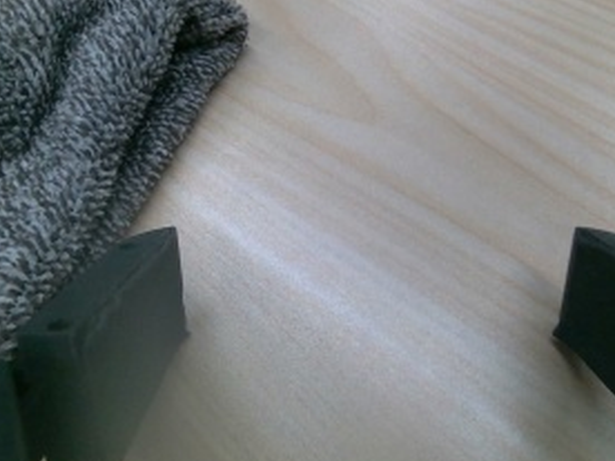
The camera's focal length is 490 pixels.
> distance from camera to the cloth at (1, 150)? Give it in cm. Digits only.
10.9
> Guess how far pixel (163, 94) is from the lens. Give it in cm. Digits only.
12.9
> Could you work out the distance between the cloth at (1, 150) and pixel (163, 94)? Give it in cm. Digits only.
4.0
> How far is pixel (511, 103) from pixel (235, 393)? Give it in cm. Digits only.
10.2
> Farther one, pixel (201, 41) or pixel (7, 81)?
pixel (201, 41)
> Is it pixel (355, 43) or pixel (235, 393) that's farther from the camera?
pixel (355, 43)
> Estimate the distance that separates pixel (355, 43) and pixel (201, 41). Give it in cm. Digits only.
4.4
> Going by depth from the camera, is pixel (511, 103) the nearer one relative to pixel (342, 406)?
No.
